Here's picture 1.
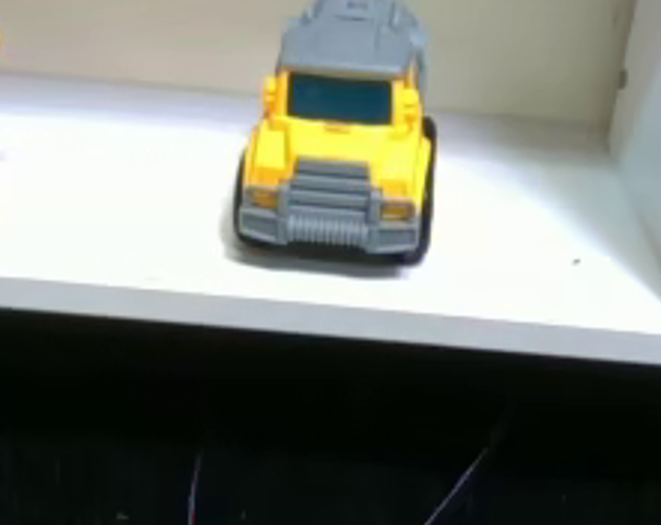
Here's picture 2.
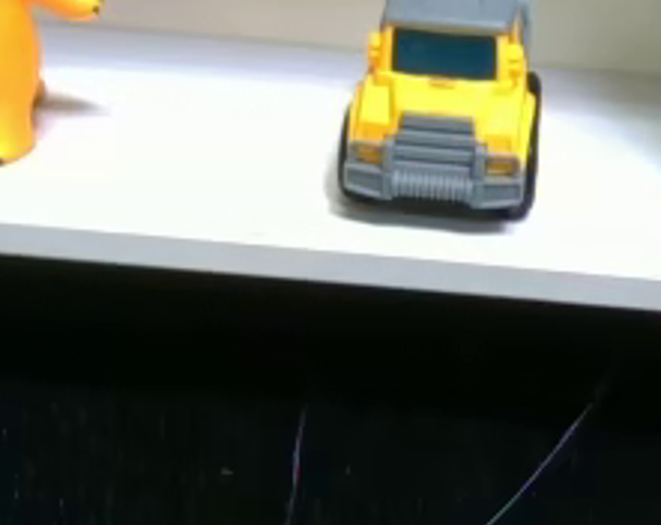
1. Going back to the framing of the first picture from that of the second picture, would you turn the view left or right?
right
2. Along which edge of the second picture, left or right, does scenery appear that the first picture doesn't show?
left
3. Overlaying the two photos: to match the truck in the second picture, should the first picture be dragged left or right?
right
